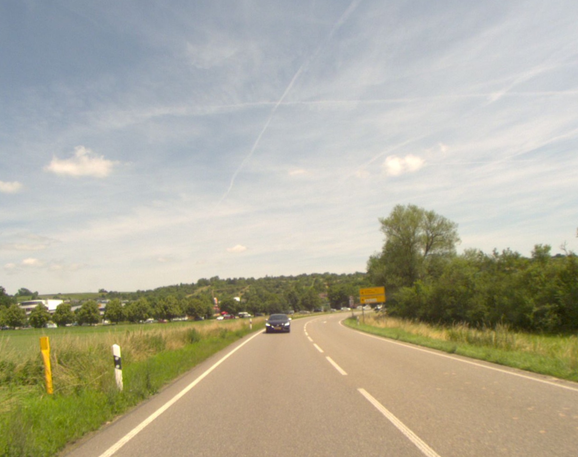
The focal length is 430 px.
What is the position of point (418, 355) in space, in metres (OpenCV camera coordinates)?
(4.44, 4.36, 14.38)

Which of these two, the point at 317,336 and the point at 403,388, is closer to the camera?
the point at 403,388

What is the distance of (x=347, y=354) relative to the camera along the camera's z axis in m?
15.1

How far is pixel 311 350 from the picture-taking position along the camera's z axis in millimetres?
17414

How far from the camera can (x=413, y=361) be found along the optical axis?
12.7 metres

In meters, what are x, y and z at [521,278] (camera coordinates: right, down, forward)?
(16.61, 3.71, 31.26)

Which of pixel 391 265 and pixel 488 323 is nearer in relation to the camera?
pixel 488 323

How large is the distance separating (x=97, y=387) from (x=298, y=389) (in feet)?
13.1

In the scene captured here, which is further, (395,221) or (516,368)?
(395,221)

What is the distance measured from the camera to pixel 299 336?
1030 inches

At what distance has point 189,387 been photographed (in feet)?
30.3

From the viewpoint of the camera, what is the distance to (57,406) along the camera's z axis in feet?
20.5

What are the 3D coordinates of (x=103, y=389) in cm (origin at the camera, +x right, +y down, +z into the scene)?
(-298, 254, 639)

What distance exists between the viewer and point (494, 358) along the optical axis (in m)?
11.7

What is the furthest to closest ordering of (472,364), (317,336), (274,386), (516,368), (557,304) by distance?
(557,304) → (317,336) → (472,364) → (516,368) → (274,386)

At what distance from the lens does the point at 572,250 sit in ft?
90.2

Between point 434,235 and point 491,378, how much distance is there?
173 feet

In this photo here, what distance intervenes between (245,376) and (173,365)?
270 centimetres

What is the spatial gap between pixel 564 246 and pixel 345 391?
89.2 ft

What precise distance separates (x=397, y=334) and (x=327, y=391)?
16.2m

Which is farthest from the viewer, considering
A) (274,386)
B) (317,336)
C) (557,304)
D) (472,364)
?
(557,304)

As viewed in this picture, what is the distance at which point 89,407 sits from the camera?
6608 mm

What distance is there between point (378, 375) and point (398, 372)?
2.34 ft
